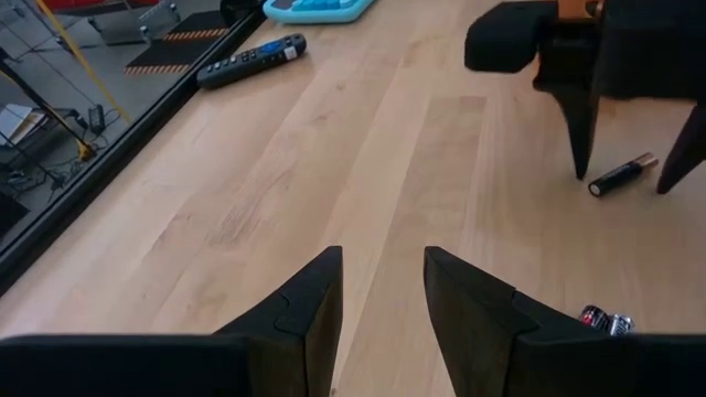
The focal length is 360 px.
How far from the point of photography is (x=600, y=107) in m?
0.267

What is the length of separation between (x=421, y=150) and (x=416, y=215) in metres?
0.065

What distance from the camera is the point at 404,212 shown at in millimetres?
250

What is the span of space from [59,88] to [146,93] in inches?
40.23

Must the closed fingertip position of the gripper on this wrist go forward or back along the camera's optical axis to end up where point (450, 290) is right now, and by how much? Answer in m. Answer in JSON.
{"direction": "back", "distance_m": 0.025}

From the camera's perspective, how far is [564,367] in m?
0.047

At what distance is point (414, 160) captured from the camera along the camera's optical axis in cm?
27.9

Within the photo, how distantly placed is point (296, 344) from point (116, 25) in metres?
4.634

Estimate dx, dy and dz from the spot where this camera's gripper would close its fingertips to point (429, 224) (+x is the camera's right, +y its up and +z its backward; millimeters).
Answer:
(39, 4, -128)

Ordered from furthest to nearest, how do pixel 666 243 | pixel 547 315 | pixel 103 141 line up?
pixel 103 141, pixel 666 243, pixel 547 315

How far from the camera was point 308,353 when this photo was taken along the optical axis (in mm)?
58

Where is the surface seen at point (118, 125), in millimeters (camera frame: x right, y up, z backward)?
(-1696, 551, -2531)

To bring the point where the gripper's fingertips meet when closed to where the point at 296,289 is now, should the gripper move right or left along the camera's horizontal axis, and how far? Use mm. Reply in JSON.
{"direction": "left", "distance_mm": 23}

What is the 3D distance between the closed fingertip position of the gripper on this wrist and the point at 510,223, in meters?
0.143

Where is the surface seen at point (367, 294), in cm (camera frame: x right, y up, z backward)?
(0.7, -5.6, -21.6)

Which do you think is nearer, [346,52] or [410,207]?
[410,207]

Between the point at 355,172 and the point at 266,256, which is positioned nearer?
the point at 266,256

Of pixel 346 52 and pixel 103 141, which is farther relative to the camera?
pixel 103 141

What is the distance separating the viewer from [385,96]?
34.4 cm

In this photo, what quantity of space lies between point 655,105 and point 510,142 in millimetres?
105

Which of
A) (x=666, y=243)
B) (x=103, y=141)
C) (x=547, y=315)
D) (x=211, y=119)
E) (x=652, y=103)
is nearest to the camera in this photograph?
(x=547, y=315)

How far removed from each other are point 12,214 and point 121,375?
2.866 meters

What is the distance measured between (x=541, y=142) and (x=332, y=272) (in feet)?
0.761

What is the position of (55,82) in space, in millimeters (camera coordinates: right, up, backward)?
(-2696, 1080, -3175)

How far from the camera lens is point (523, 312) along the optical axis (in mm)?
65

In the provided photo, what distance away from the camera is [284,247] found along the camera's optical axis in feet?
0.838

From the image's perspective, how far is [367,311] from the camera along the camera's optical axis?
0.209 metres
